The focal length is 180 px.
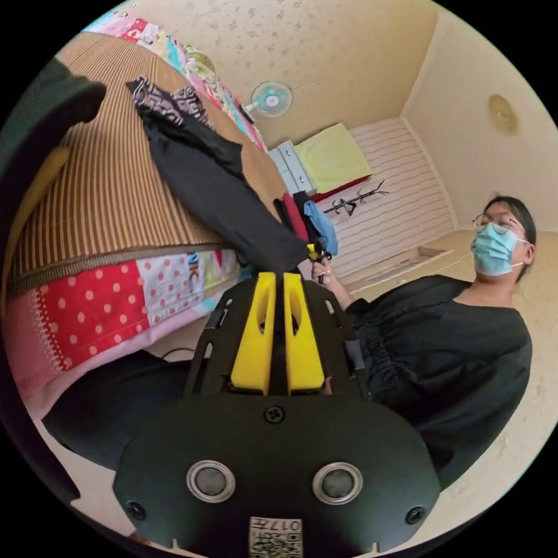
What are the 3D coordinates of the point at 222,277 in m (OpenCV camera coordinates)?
(-0.128, -0.004, 0.390)

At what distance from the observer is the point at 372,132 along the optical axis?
2.173 meters

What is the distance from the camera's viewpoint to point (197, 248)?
30.9 centimetres

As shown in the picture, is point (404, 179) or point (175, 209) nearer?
point (175, 209)

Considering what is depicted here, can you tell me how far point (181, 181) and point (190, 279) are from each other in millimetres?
194

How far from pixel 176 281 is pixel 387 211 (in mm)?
3288

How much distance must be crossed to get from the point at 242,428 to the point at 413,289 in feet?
1.897

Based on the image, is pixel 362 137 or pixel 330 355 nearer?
pixel 330 355

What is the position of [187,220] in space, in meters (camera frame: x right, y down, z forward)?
(-0.174, -0.110, 0.296)

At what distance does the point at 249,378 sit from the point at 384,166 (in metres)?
3.489

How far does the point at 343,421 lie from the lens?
1.70 inches

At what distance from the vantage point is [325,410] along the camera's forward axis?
0.047 m

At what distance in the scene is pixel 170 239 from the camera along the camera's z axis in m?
0.250

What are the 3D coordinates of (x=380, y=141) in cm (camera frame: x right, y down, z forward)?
(177.3, -239.4, 218.5)

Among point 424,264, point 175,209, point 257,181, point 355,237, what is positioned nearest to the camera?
point 175,209

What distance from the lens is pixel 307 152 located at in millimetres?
2365

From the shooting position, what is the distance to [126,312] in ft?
0.545

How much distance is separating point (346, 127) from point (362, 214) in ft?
5.246

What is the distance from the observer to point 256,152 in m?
1.104

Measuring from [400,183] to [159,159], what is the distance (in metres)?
3.426

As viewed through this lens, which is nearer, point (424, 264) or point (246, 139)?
point (246, 139)

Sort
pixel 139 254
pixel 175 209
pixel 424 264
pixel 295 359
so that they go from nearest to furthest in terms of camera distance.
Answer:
pixel 295 359 < pixel 139 254 < pixel 175 209 < pixel 424 264

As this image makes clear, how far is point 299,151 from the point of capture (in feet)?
7.835
